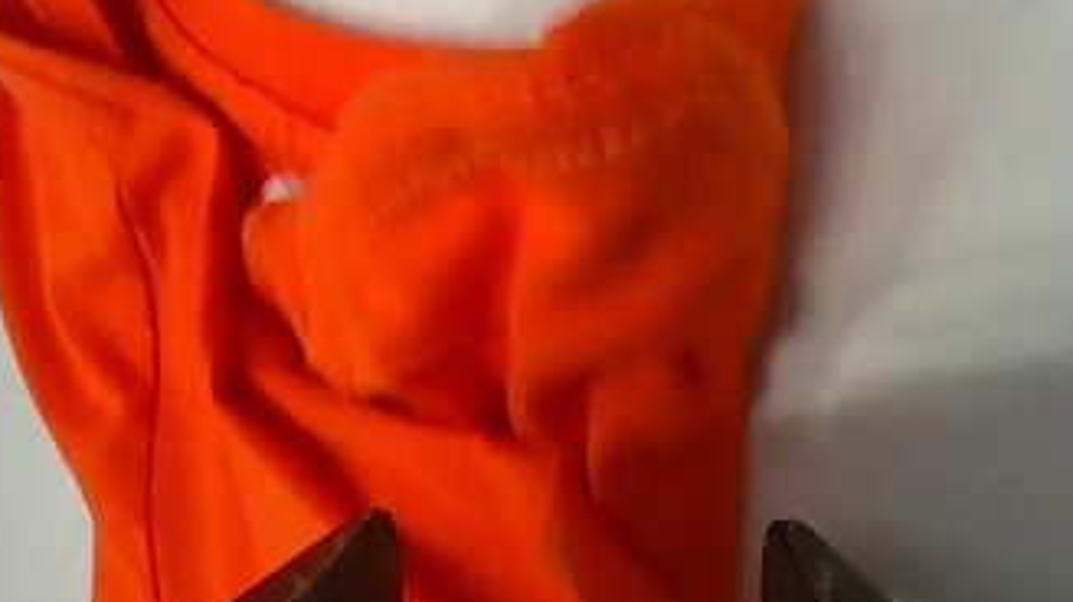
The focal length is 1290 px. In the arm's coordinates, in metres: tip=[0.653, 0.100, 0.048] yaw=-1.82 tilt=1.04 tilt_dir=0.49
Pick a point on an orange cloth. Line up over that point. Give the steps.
Orange cloth: pixel (184, 103)
Where the gripper would land: (615, 541)
Offset right in the picture: about -0.123 m
Offset up in the picture: about 0.053 m
Picture right, in the arm's axes = (cos(yaw), sin(yaw)) = (cos(-1.82), sin(-1.82)) = (-0.247, -0.969)
Picture up, in the arm's axes = (-sin(yaw), cos(yaw)) = (0.969, -0.247)
Move = offset right * picture right + offset up * picture up = -0.123 * (-0.247, -0.969) + 0.053 * (0.969, -0.247) = (0.082, 0.106) m
Goal = tip + move = (0.653, 0.100) + (0.082, 0.106) = (0.735, 0.206) m
Length of the move = sqrt(0.082^2 + 0.106^2) = 0.134 m
Lined up before moving (within 0.02 m)? 0.134 >= 0.02, so no
